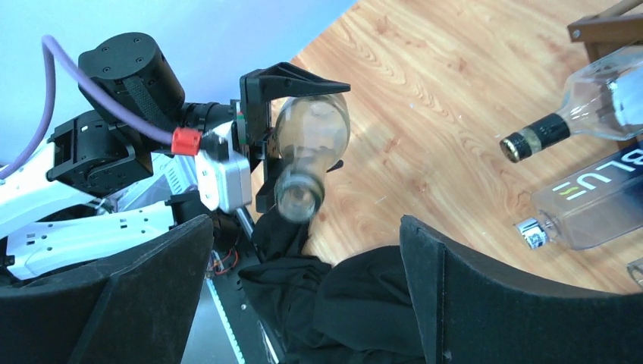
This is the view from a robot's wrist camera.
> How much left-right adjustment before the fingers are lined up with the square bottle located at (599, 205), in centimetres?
About 29.2 cm right.
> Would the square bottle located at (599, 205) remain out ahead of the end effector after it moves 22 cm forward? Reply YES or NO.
NO.
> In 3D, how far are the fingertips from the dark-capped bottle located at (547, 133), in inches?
11.5 in.
